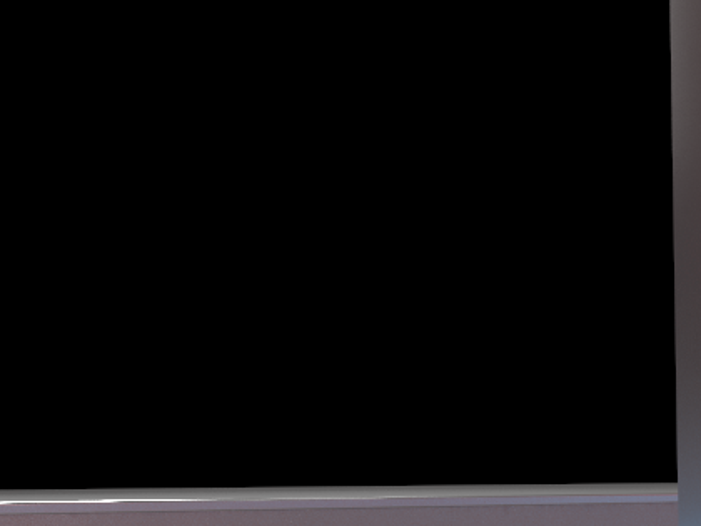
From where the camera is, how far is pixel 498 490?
1.90m

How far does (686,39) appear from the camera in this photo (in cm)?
70

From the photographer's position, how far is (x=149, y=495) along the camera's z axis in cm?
164

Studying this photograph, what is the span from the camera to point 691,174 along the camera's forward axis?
692mm

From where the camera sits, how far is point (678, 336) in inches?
27.2

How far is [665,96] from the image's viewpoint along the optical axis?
2637 mm

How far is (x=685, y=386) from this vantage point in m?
0.69

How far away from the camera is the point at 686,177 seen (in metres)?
0.69

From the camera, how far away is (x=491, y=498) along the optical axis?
1428 mm
